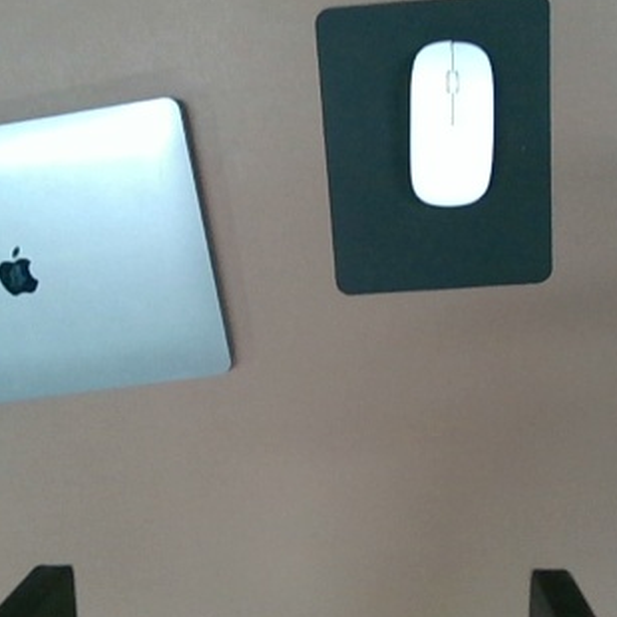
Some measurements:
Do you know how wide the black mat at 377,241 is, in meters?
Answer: approx. 0.163 meters
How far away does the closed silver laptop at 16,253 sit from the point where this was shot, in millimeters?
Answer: approx. 591 millimeters
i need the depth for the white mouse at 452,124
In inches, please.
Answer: approx. 21.1 inches
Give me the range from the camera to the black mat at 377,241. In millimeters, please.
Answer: approx. 588 millimeters
